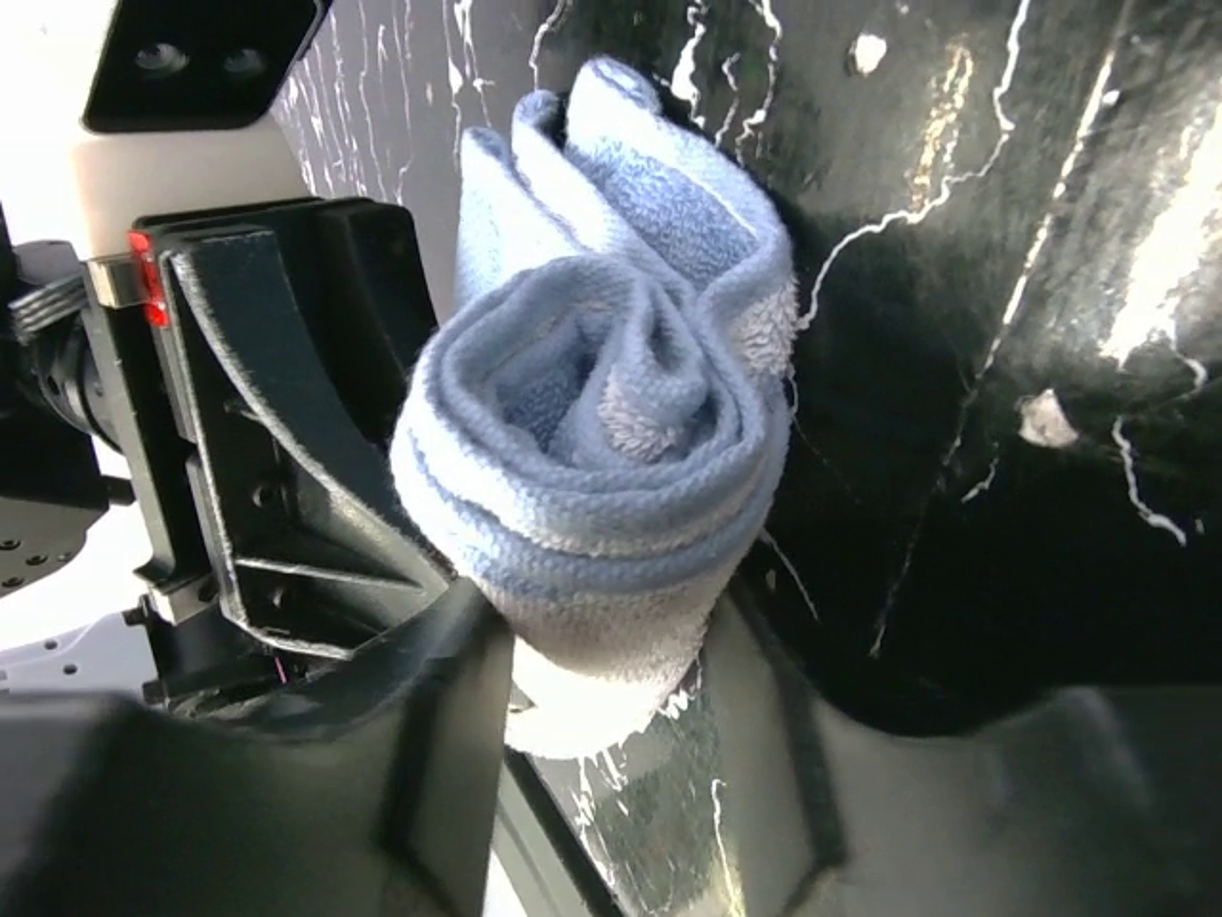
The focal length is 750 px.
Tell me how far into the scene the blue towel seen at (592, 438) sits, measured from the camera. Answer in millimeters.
96 mm
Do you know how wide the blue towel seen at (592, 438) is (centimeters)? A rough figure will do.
5 cm
